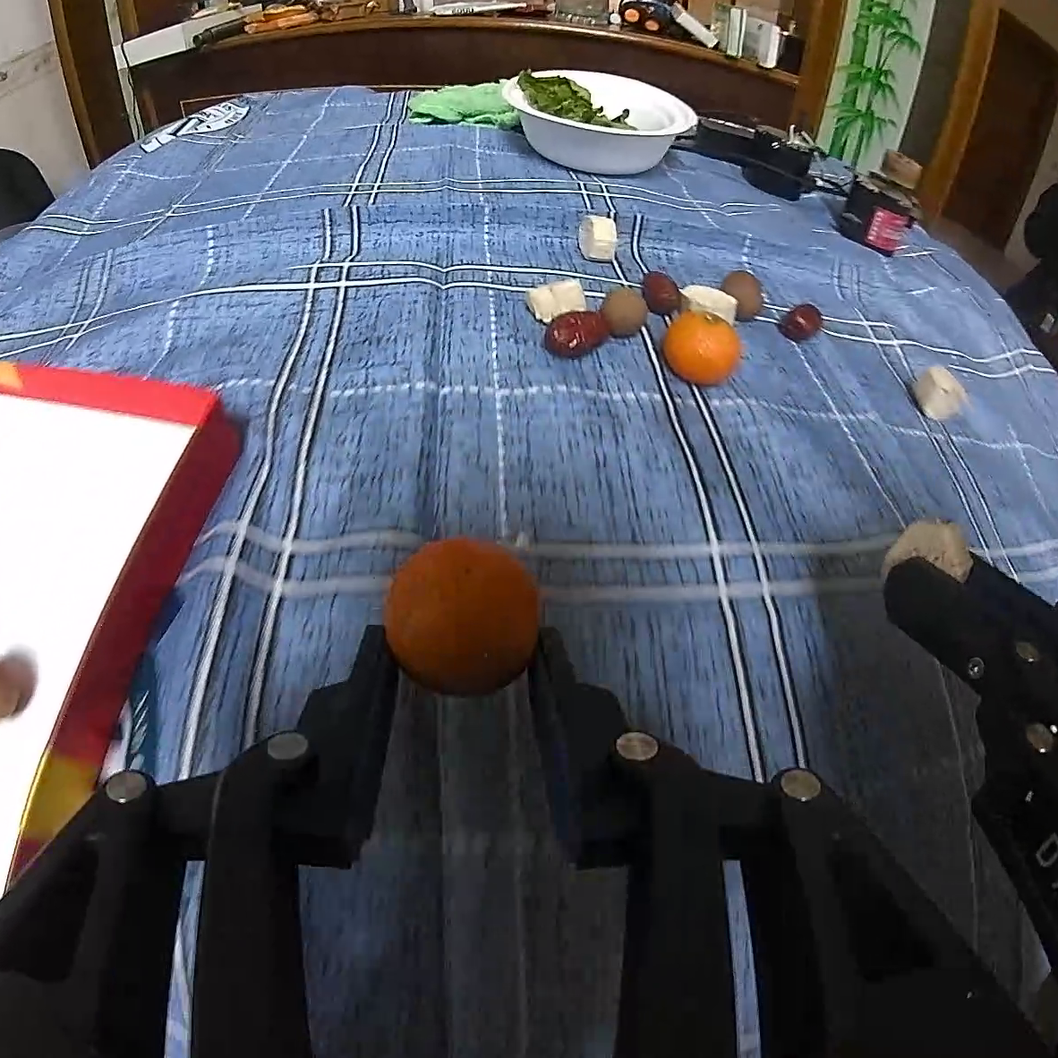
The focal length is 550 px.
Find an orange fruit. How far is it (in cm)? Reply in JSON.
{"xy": [460, 607], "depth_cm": 10.3}
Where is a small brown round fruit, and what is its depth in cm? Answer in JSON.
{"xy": [625, 308], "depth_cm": 21.4}
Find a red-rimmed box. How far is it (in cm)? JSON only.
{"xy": [47, 542], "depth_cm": 15.7}
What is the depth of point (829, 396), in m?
0.210
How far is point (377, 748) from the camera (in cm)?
8.5
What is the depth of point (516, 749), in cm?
12.9
